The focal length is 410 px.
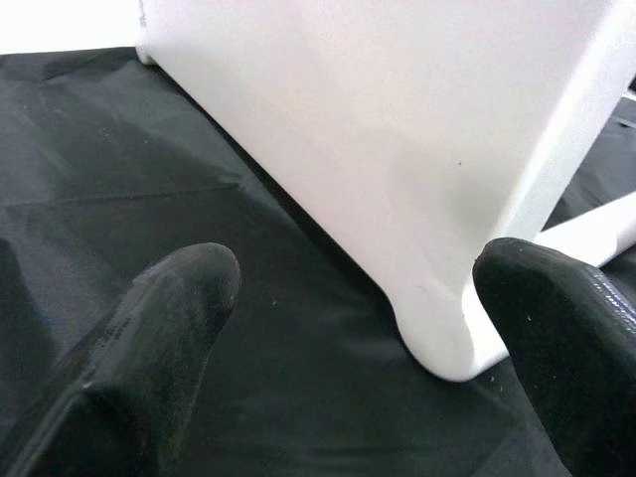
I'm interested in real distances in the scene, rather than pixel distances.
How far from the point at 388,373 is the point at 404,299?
1.34 inches

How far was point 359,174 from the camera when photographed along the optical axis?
0.184m

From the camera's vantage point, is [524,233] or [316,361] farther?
[316,361]

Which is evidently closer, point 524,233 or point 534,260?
point 534,260

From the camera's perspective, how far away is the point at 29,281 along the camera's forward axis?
20.0 centimetres

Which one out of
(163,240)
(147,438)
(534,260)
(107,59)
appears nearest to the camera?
(147,438)

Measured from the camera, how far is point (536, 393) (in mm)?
76

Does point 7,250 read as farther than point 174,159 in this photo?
No

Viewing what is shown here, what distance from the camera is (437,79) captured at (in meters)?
0.136

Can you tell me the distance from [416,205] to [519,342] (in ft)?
0.277

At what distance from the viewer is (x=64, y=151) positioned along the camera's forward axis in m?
0.288

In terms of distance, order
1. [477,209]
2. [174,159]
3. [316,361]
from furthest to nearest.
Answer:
1. [174,159]
2. [316,361]
3. [477,209]

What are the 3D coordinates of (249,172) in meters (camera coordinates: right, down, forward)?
(-0.054, -0.047, 0.295)

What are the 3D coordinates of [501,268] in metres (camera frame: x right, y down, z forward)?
(0.039, 0.007, 0.089)

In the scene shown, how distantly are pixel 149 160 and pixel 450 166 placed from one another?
9.17 inches

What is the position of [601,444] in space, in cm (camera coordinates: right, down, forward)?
(4.3, 3.2, 6.1)

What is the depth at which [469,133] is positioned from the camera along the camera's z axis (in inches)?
5.16

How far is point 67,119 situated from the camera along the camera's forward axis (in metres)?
0.323

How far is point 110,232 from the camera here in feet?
0.774

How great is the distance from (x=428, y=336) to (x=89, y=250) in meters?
0.185

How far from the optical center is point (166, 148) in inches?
12.12

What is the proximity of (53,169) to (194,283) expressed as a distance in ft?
0.838

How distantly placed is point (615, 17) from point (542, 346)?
0.083 meters
